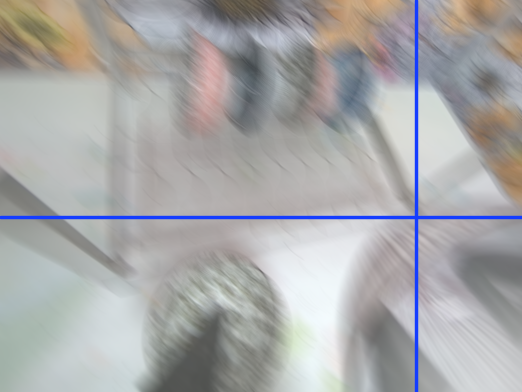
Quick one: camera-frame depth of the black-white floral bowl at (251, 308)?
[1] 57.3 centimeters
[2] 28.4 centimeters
[2]

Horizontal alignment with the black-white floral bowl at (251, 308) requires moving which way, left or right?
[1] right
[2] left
[2]

